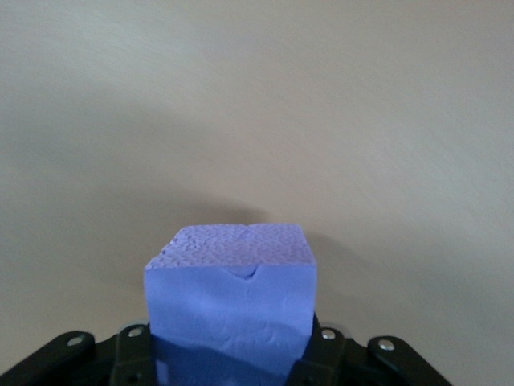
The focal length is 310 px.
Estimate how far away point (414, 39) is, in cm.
17.8
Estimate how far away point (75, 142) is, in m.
0.195
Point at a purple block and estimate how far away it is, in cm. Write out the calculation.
Location: (230, 289)
Edge pixels: (148, 305), (314, 303)
Size in pixels = √((314 − 148)² + (305 − 303)²) = 166 px
Physical size ≈ 5.8 cm
Depth = focal length × physical size ÷ size in pixels = 310 × 5.8 ÷ 166 = 10.8 cm
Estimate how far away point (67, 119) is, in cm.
19.3
